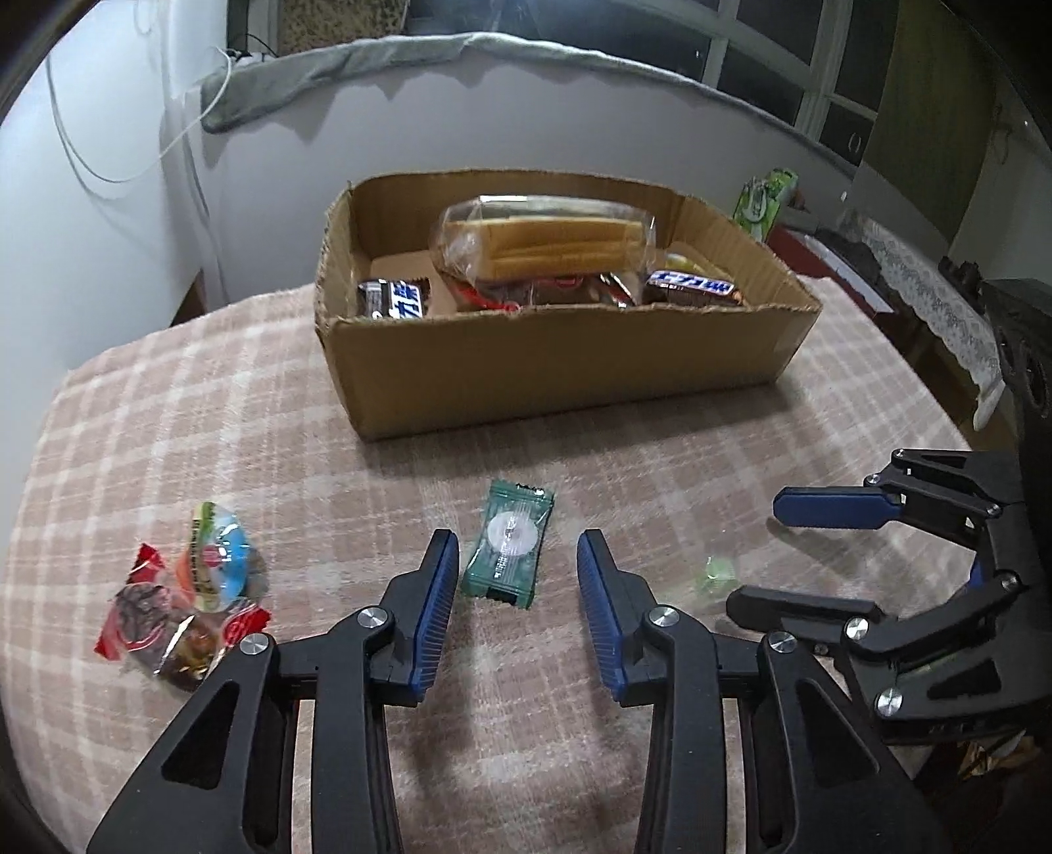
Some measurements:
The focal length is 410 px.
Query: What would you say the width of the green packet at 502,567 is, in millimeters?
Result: 22 millimeters wide.
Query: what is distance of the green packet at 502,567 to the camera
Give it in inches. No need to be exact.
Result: Approximately 5 inches.
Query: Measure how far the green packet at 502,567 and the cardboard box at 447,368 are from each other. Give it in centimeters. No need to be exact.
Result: approx 7 centimeters
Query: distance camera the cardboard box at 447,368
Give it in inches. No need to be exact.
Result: About 5 inches from the camera.
